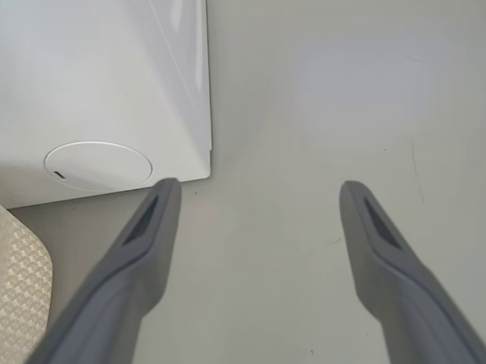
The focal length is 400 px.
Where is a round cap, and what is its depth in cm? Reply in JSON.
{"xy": [99, 166], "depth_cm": 40.1}
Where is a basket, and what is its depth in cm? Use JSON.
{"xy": [26, 274], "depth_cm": 36.8}
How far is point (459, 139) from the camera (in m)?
0.43
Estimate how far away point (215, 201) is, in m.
0.44
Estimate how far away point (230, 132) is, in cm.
48.7
